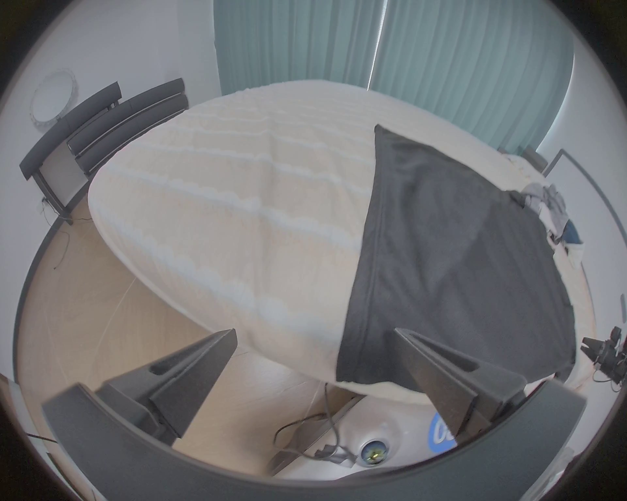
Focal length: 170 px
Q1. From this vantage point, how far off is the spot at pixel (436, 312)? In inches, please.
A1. about 4.5 inches

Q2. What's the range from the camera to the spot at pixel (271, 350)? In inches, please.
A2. about 4.3 inches

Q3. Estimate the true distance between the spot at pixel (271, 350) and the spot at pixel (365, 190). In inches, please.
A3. about 7.3 inches

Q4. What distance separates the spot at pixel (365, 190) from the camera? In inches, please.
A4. about 7.3 inches

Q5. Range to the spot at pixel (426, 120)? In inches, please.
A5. about 21.0 inches

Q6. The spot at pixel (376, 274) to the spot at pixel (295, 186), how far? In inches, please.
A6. about 4.7 inches

